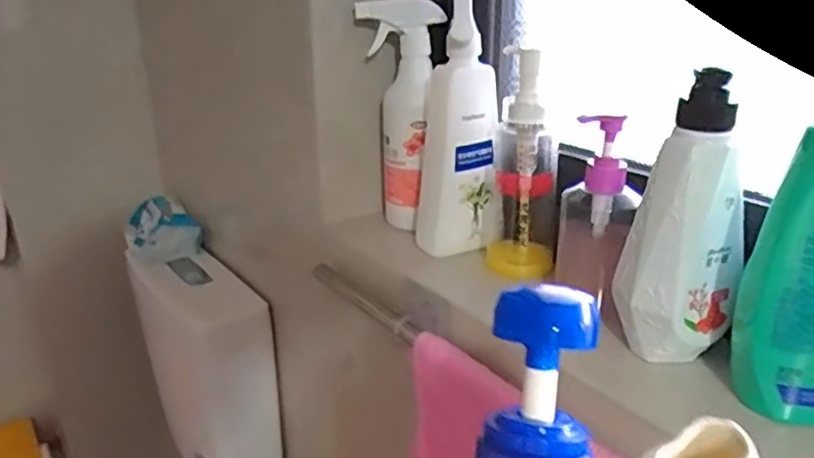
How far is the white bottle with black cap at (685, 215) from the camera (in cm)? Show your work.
Edges: (724, 70), (657, 362)
Physical span ≈ 20.4 cm
Span in pixels = √((724 − 657)² + (362 − 70)²) = 300 px
Focal length ≈ 640 px
Depth = focal length × physical span / span in pixels = 640 × 20.4 / 300 = 43.5 cm
